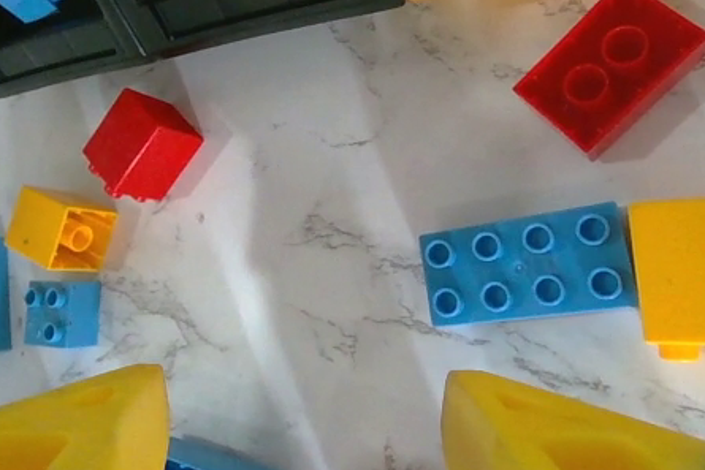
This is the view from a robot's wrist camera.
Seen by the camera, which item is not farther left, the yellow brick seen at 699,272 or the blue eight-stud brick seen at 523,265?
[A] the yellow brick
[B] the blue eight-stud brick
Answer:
A
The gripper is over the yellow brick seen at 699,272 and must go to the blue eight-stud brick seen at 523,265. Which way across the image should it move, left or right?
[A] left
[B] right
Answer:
A
